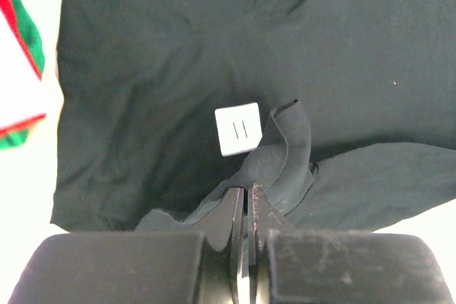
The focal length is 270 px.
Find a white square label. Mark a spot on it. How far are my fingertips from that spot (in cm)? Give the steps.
Where the fingertips would meet: pixel (242, 186), depth ≈ 14.9 cm
White square label: pixel (238, 128), depth ≈ 30.3 cm
Forward = object depth − fingertip depth = 30.3 − 14.9 = 15.4 cm
Right of the fingertips ≈ -0.8 cm
Down from the fingertips ≈ -4.4 cm
Total distance = √(forward² + right² + down²) = √(15.4² + (-0.8)² + (-4.4)²) = 16.0 cm
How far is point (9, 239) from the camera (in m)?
0.246
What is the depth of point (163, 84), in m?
0.267
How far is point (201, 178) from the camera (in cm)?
29.9
